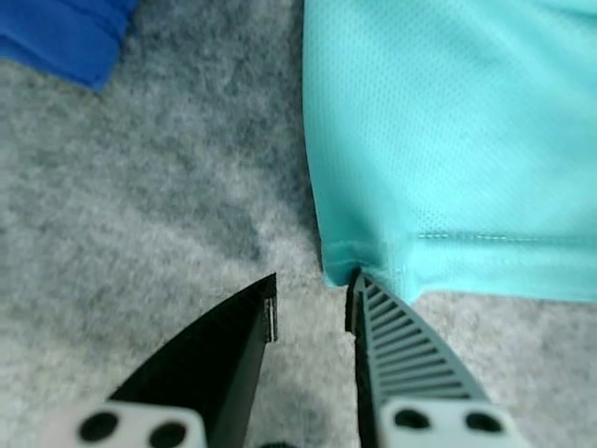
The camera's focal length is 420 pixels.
How far away does the spot at (309,121) sit from the point where this was shot?
A: 10.5 centimeters
B: 17.8 centimeters
A

How far is the spot at (490,122) away from the spot at (256,195)?
A: 6.3 centimeters
B: 3.0 centimeters
A

Please tell me the depth of the spot at (128,249) as seen from the camera.
A: 5.9 centimeters
B: 2.8 centimeters
C: 12.8 centimeters
D: 1.3 centimeters
C

How far does the camera sit from the spot at (530,285)?
A: 1.4 centimeters
B: 6.1 centimeters
C: 3.0 centimeters
D: 12.5 centimeters
D

